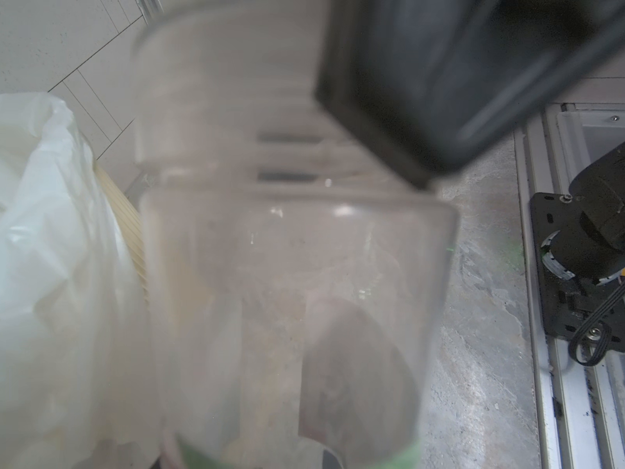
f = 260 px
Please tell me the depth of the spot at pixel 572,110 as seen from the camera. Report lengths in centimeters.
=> The camera is 53 centimeters from the spot at pixel 572,110.
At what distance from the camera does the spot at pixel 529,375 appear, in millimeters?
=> Looks like 312 millimeters.
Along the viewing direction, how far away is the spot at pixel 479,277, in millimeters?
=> The spot at pixel 479,277 sits about 374 millimeters away.
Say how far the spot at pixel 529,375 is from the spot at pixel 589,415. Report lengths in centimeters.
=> 5 centimeters
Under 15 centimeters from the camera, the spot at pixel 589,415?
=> no
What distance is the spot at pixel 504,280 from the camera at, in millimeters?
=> Its depth is about 370 millimeters.
